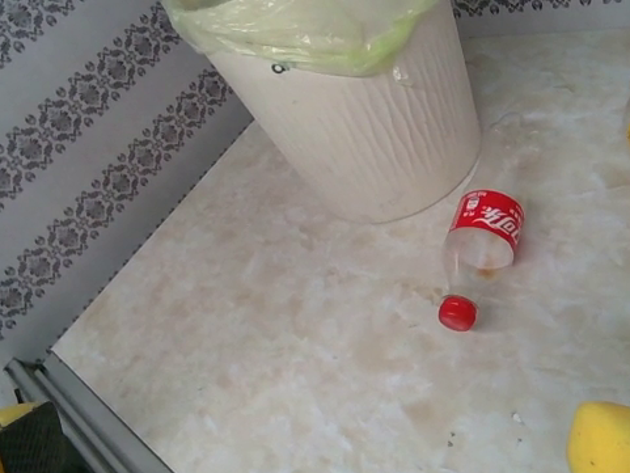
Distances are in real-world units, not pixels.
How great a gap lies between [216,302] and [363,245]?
198mm

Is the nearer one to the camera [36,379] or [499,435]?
[499,435]

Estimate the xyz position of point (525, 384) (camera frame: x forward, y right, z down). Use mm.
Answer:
(408, 167, 117)

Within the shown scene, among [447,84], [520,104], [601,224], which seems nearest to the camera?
[601,224]

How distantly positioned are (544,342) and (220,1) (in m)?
0.381

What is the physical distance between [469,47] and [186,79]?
1.531 feet

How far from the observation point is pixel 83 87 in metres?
0.766

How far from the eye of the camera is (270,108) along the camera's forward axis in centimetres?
49.9

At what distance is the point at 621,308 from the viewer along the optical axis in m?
0.412

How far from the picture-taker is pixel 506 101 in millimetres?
638

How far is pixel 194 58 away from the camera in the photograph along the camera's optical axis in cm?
88.7

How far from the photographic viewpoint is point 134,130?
0.838 metres

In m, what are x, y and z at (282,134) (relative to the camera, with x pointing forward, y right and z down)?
(0.530, -0.034, -0.105)

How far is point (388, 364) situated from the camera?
47.7 centimetres

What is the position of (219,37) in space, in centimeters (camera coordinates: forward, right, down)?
(43.3, -8.1, -16.8)

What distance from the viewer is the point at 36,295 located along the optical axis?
779mm

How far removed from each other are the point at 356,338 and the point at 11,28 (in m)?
0.616

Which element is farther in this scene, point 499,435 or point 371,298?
point 371,298

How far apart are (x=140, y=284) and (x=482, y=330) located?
494mm

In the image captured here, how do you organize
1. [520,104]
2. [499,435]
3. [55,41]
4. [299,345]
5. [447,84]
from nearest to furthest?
[499,435] < [447,84] < [299,345] < [520,104] < [55,41]

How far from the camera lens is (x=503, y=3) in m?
0.694

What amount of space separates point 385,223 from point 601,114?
0.260 meters

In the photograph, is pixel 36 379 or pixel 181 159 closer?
pixel 36 379
